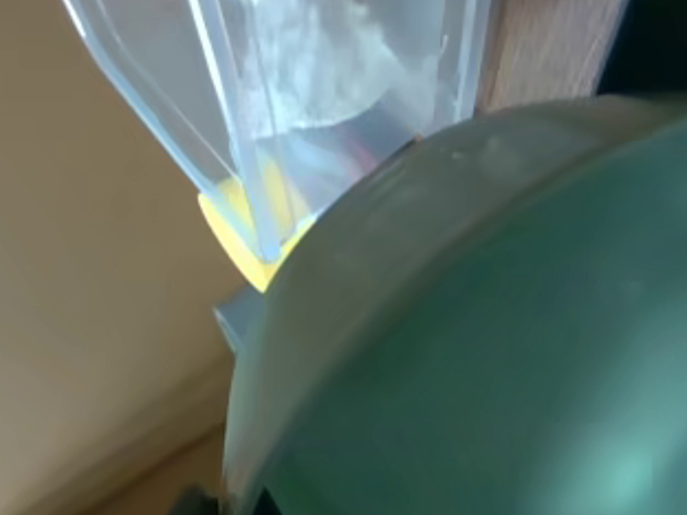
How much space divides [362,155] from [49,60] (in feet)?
1.403

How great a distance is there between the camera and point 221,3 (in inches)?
14.15

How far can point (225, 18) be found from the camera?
36.1cm

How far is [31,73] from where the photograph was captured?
0.617 meters

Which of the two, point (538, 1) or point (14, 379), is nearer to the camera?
point (538, 1)

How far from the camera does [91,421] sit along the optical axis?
1.186m

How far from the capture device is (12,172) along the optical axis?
68.4 cm

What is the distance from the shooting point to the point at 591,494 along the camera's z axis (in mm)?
147

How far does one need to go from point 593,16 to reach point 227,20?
194 mm

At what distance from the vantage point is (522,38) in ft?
0.850

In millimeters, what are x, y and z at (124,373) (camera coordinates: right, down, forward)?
(-358, 189, 1125)

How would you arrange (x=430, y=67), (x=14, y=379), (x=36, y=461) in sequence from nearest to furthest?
(x=430, y=67), (x=14, y=379), (x=36, y=461)

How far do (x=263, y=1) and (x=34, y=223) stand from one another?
53.6 cm

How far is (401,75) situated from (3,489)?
1.177 meters

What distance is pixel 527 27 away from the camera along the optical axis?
10.04 inches

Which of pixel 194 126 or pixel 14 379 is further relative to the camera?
pixel 14 379

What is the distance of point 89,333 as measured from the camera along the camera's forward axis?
0.979m

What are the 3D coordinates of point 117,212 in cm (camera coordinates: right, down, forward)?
(-27.1, -5.4, 82.6)

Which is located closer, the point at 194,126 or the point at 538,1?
the point at 538,1

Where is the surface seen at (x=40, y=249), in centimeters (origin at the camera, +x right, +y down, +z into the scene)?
(-35.4, -0.9, 79.1)

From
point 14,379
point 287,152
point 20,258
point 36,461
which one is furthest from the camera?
point 36,461

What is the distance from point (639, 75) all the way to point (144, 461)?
1341mm

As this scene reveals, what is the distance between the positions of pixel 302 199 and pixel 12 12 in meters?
0.401
